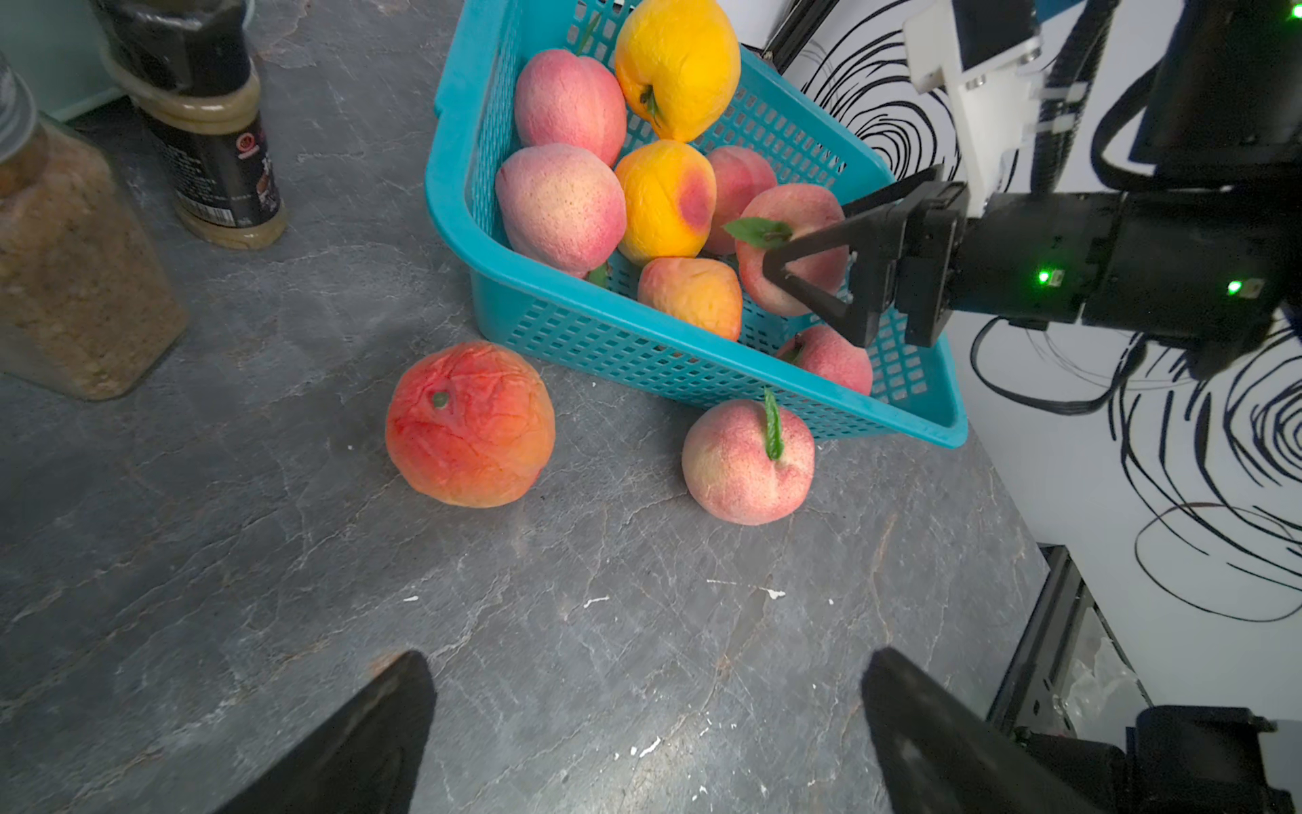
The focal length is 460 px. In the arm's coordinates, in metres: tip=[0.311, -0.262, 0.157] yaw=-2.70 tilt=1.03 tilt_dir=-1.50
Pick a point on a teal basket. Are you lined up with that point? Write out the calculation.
Teal basket: pixel (450, 212)
Where the gripper would land, going straight down: (479, 658)
Offset right in the picture ≈ -0.055 m
Offset up in the picture ≈ 0.134 m
Picture right, in the arm's axes = (cos(yaw), sin(yaw)) = (cos(-2.70), sin(-2.70)) = (-0.904, -0.427)
Picture up, in the arm's axes = (-sin(yaw), cos(yaw)) = (0.427, -0.904)
Move = offset right × picture right + offset up × picture up = -0.055 × (-0.904, -0.427) + 0.134 × (0.427, -0.904) = (0.107, -0.098) m
New position = tip + move = (0.311, -0.262) + (0.107, -0.098) = (0.418, -0.360) m
Length of the move = √(0.107² + (-0.098)²) = 0.145 m
Lined up (within 0.02 m)? 0.145 ≥ 0.02, so no
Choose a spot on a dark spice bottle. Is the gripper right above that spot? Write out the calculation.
Dark spice bottle: pixel (203, 142)
Where the gripper would land, going straight down: (479, 658)
Offset right in the picture ≈ -0.139 m
Offset up in the picture ≈ 0.162 m
Picture right, in the arm's axes = (cos(yaw), sin(yaw)) = (cos(-2.70), sin(-2.70)) = (-0.904, -0.427)
Picture up, in the arm's axes = (-sin(yaw), cos(yaw)) = (0.427, -0.904)
Move = offset right × picture right + offset up × picture up = -0.139 × (-0.904, -0.427) + 0.162 × (0.427, -0.904) = (0.195, -0.087) m
New position = tip + move = (0.311, -0.262) + (0.195, -0.087) = (0.506, -0.349) m
Length of the move = √(0.195² + (-0.087)²) = 0.214 m
Lined up (within 0.02 m)? 0.214 ≥ 0.02, so no
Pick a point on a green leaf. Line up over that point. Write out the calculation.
Green leaf: pixel (759, 233)
Where the gripper would land, going straight down: (479, 658)
Offset right in the picture ≈ 0.116 m
Offset up in the picture ≈ 0.225 m
Picture right, in the arm's axes = (cos(yaw), sin(yaw)) = (cos(-2.70), sin(-2.70)) = (-0.904, -0.427)
Picture up, in the arm's axes = (-sin(yaw), cos(yaw)) = (0.427, -0.904)
Move = offset right × picture right + offset up × picture up = 0.116 × (-0.904, -0.427) + 0.225 × (0.427, -0.904) = (-0.009, -0.253) m
New position = tip + move = (0.311, -0.262) + (-0.009, -0.253) = (0.302, -0.515) m
Length of the move = √((-0.009)² + (-0.253)²) = 0.253 m
Lined up before the move (within 0.02 m)? 0.253 ≥ 0.02, so no
